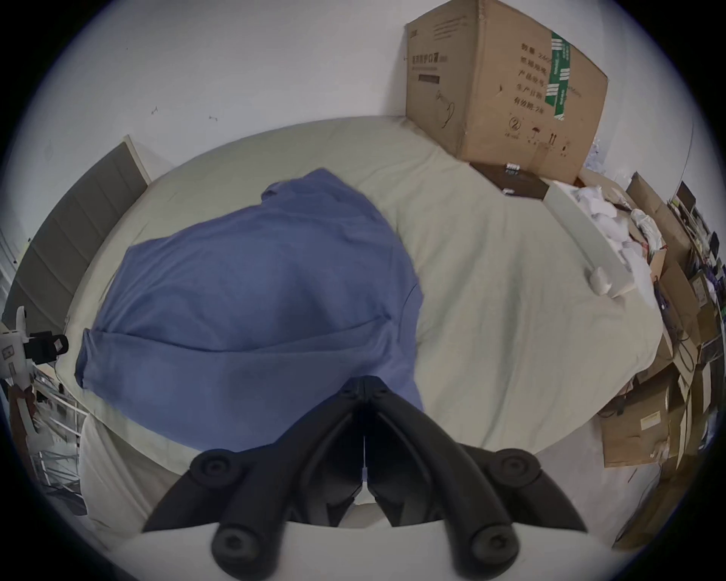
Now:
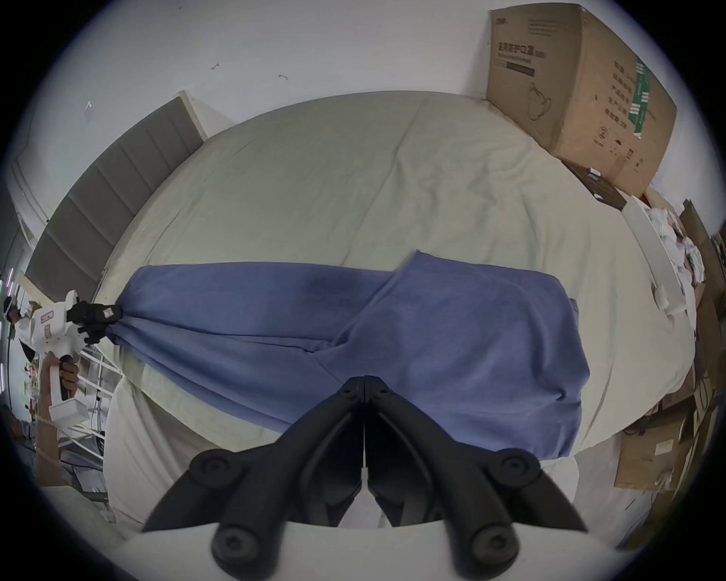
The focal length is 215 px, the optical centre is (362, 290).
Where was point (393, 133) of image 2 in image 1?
[289, 168]
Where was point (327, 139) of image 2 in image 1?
[234, 183]
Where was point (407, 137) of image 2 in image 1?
[299, 170]
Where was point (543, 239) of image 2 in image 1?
[411, 250]
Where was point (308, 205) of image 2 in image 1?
[203, 255]
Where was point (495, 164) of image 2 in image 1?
[379, 180]
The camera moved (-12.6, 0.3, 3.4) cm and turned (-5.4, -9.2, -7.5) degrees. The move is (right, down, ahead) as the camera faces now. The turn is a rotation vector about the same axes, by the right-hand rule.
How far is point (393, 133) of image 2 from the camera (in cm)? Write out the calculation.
Match in image 1: (289, 168)
Lens distortion: too large to triangulate
Depth ~ 38.0 cm
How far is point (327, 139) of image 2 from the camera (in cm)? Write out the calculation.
Match in image 1: (234, 183)
Lens distortion: too large to triangulate
Depth ~ 40.1 cm
